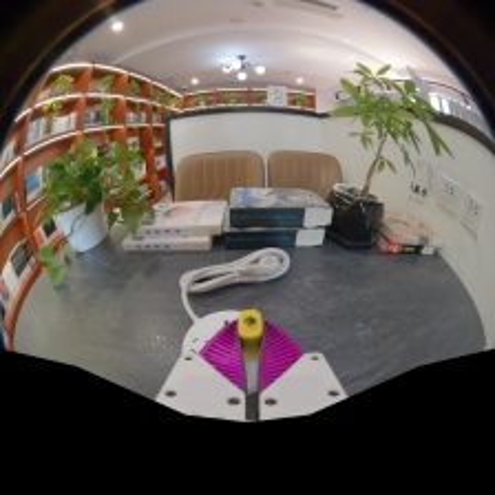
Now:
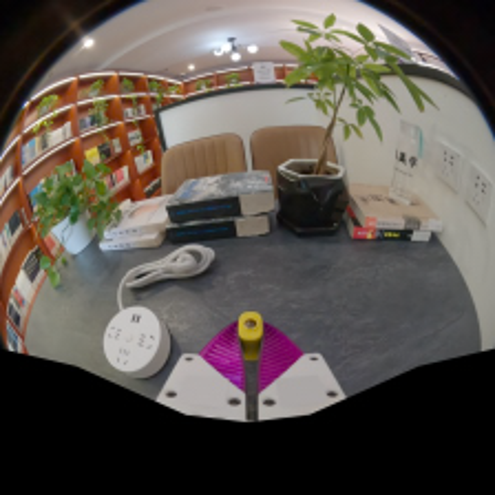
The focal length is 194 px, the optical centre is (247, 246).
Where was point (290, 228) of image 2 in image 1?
[338, 242]
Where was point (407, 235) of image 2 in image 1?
[419, 249]
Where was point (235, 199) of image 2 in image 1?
[301, 211]
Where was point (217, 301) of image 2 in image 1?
[303, 302]
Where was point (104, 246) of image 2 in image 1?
[131, 245]
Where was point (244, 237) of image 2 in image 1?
[300, 247]
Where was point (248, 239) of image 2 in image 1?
[305, 249]
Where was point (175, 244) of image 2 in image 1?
[229, 249]
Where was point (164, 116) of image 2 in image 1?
[174, 124]
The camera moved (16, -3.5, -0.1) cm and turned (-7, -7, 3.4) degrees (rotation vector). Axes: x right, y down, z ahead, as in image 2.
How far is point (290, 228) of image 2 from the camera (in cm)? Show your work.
In image 1: (338, 242)
Lens distortion: too large to triangulate
Depth by eye ≈ 35.6 cm
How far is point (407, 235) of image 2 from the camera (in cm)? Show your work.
In image 1: (419, 249)
Lens distortion: too large to triangulate
Depth by eye ≈ 28.6 cm
